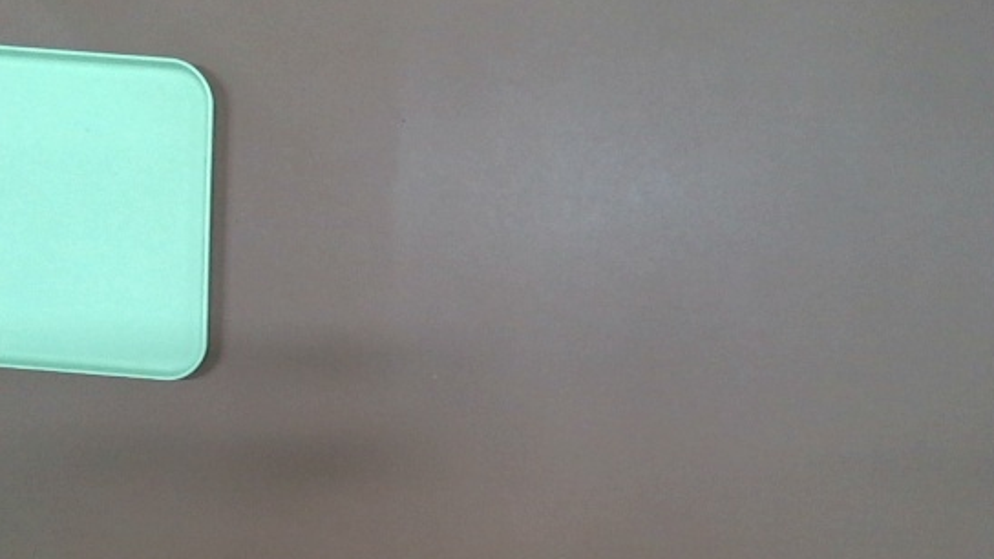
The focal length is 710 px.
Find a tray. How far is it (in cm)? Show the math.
Pixel: (31, 181)
Endpoints: (15, 365), (40, 50)
Apparent size = √((40 - 15)² + (365 - 50)²) = 316 px
Actual size ≈ 26.5 cm
Distance from the camera = focal length × actual size / apparent size = 710 × 26.5 / 316 = 59.5 cm
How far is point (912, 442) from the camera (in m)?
0.614
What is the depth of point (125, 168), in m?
0.588
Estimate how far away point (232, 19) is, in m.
0.569
